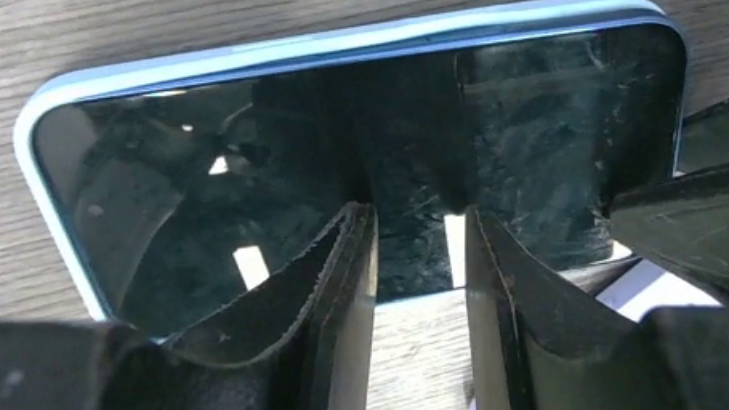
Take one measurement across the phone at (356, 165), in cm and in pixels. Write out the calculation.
Actual size ≈ 14.9 cm
Edge pixels: (43, 215), (679, 115)
Size in pixels = √((679 - 43)² + (215 - 115)²) = 644 px
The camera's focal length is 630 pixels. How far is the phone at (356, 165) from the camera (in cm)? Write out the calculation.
Depth = focal length × actual size / size in pixels = 630 × 14.9 / 644 = 14.6 cm
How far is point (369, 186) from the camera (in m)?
0.149
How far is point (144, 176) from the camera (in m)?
0.138
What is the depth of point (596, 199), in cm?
16.2
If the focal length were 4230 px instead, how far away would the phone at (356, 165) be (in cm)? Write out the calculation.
Depth = focal length × actual size / size in pixels = 4230 × 14.9 / 644 = 97.9 cm
